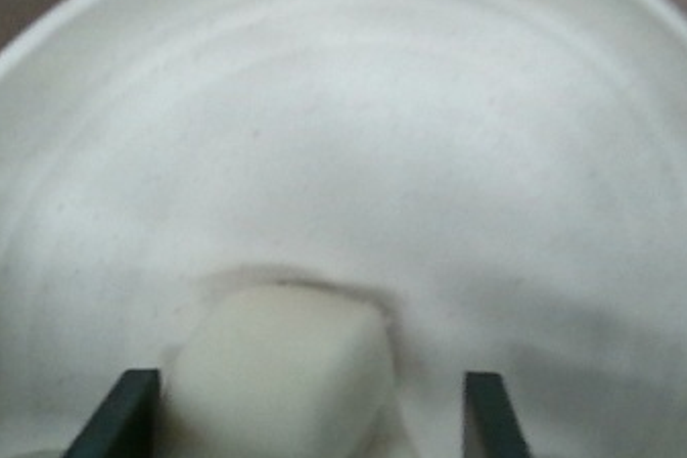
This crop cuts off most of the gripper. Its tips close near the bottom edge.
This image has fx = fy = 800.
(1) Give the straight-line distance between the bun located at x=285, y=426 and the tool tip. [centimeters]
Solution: Approximately 2.7 centimeters.
